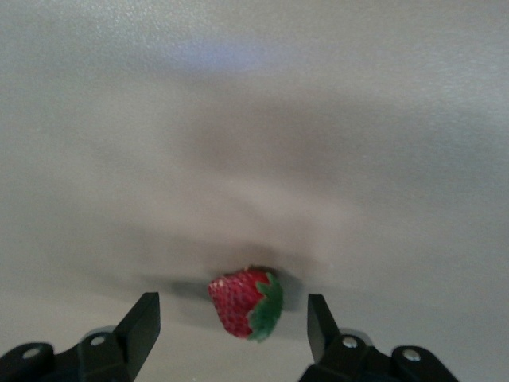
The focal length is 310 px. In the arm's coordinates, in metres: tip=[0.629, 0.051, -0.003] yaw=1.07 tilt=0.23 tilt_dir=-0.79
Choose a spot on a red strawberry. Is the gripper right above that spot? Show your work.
Red strawberry: pixel (246, 296)
Going straight down, the gripper lands at: (236, 304)
Gap right in the image ≈ 0.008 m
Gap up in the image ≈ 0.021 m
Image right, in the arm's axes = (cos(yaw), sin(yaw)) = (cos(1.07), sin(1.07)) = (0.480, 0.877)
Image up, in the arm's axes = (-sin(yaw), cos(yaw)) = (-0.877, 0.480)
Move = gap right × image right + gap up × image up = 0.008 × (0.480, 0.877) + 0.021 × (-0.877, 0.480) = (-0.015, 0.017) m
Target = tip + move = (0.629, 0.051) + (-0.015, 0.017) = (0.614, 0.068) m
Length of the move = √((-0.015)² + 0.017²) = 0.023 m
Lined up (within 0.02 m)? 0.023 ≥ 0.02, so no
